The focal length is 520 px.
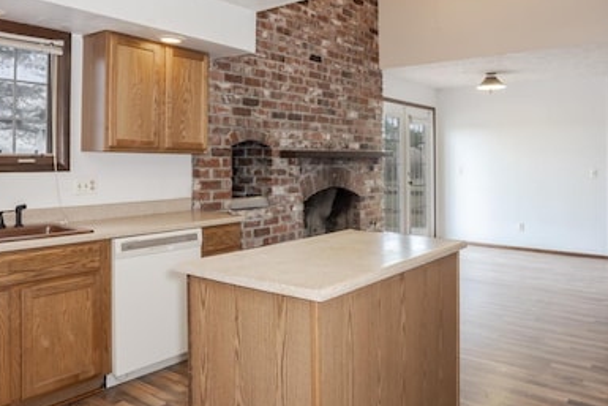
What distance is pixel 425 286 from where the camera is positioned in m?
2.29

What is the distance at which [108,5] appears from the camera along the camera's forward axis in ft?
9.05

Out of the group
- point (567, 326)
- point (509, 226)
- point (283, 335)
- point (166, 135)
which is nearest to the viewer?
point (283, 335)

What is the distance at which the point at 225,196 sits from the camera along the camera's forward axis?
4.10 metres

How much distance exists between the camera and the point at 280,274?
74.0 inches

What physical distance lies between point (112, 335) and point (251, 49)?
6.87ft

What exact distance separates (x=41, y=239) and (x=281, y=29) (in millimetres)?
2628

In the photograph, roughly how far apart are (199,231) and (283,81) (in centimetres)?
169

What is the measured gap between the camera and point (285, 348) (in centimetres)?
180

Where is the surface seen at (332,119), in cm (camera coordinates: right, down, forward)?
(28, -83, 500)

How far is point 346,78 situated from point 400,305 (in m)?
3.51

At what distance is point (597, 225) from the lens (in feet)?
21.7

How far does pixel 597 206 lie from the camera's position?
6.59m

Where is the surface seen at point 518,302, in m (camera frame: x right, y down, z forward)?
(1.91, 0.87, 4.70)

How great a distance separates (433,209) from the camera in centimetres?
785

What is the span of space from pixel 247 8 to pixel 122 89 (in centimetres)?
107

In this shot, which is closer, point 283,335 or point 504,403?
point 283,335

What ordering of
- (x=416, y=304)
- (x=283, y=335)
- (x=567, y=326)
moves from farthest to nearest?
(x=567, y=326) > (x=416, y=304) > (x=283, y=335)

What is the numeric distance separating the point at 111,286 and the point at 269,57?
7.42 ft

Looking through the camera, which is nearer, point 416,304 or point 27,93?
point 416,304

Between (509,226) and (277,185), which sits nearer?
(277,185)

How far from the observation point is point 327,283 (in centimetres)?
172

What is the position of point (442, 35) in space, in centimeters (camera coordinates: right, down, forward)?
(143, -173, 518)
